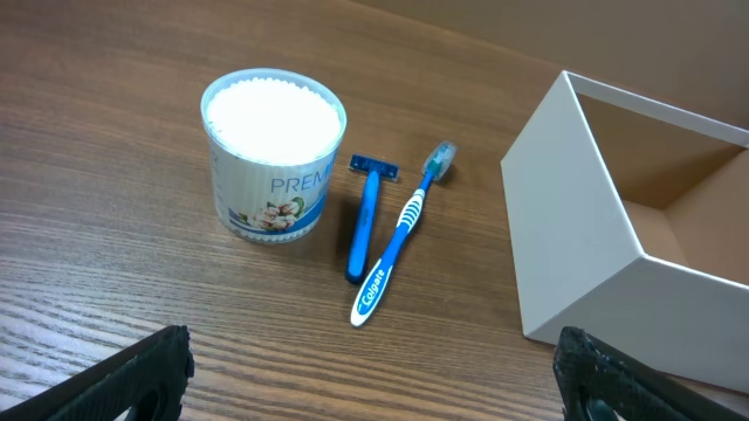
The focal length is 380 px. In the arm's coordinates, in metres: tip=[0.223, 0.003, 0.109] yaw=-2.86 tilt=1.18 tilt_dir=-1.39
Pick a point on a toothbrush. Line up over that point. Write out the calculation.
Toothbrush: at (442, 153)
Where the gripper would land: below the picture
Gap right in the picture ≈ 0.084 m
Gap up in the picture ≈ 0.210 m
Picture right, in the arm's axes = (cos(yaw), sin(yaw)) = (cos(-2.86), sin(-2.86)) = (-0.961, -0.278)
Picture up, in the arm's axes = (-sin(yaw), cos(yaw)) = (0.278, -0.961)
Move = gap right · picture right + gap up · picture up = 0.084 · (-0.961, -0.278) + 0.210 · (0.278, -0.961) = (-0.022, -0.225) m
New position = tip + move = (0.223, 0.003) + (-0.022, -0.225) = (0.201, -0.222) m
Distance to move = √((-0.022)² + (-0.225)²) = 0.226 m
Lined up before moving (within 0.02 m)? 0.226 ≥ 0.02, so no
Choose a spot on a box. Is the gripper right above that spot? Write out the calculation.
Box: at (625, 168)
Where the gripper would land: below the picture
Gap right in the picture ≈ 0.264 m
Gap up in the picture ≈ 0.226 m
Picture right, in the arm's axes = (cos(yaw), sin(yaw)) = (cos(-2.86), sin(-2.86)) = (-0.961, -0.278)
Picture up, in the arm's axes = (-sin(yaw), cos(yaw)) = (0.278, -0.961)
Move = gap right · picture right + gap up · picture up = 0.264 · (-0.961, -0.278) + 0.226 · (0.278, -0.961) = (-0.191, -0.291) m
New position = tip + move = (0.223, 0.003) + (-0.191, -0.291) = (0.032, -0.288) m
Distance to move = √((-0.191)² + (-0.291)²) = 0.348 m
Lined up (within 0.02 m)? 0.348 ≥ 0.02, so no
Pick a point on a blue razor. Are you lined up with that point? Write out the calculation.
Blue razor: at (383, 170)
Where the gripper would land: below the picture
Gap right in the picture ≈ 0.035 m
Gap up in the picture ≈ 0.194 m
Picture right, in the arm's axes = (cos(yaw), sin(yaw)) = (cos(-2.86), sin(-2.86)) = (-0.961, -0.278)
Picture up, in the arm's axes = (-sin(yaw), cos(yaw)) = (0.278, -0.961)
Move = gap right · picture right + gap up · picture up = 0.035 · (-0.961, -0.278) + 0.194 · (0.278, -0.961) = (0.020, -0.196) m
New position = tip + move = (0.223, 0.003) + (0.020, -0.196) = (0.243, -0.193) m
Distance to move = √(0.020² + (-0.196)²) = 0.197 m
Lined up (within 0.02 m)? 0.197 ≥ 0.02, so no
